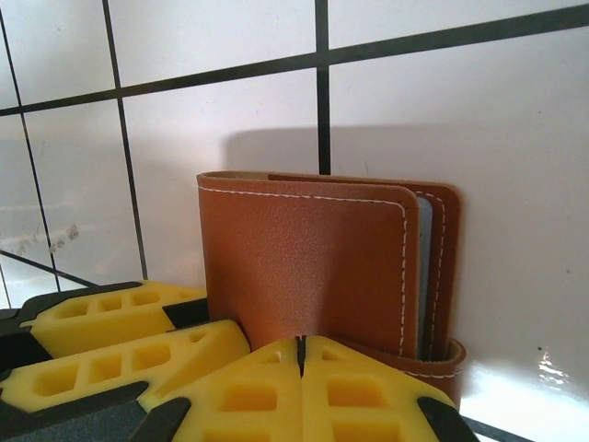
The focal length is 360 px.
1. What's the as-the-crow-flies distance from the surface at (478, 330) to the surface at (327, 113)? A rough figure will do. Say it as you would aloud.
Three inches
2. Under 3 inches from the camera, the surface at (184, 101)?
No
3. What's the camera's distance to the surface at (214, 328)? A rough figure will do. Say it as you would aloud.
Five inches
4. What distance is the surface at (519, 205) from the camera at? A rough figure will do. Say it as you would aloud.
Three inches
